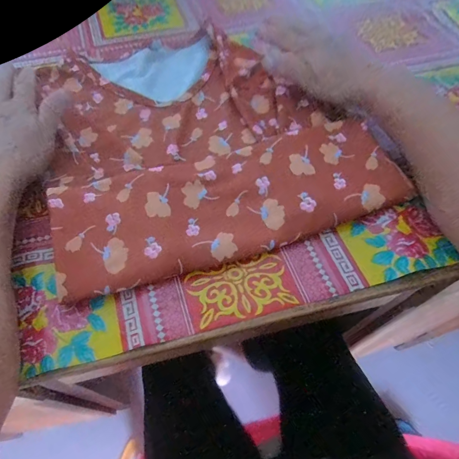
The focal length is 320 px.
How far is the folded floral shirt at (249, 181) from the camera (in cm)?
34.6
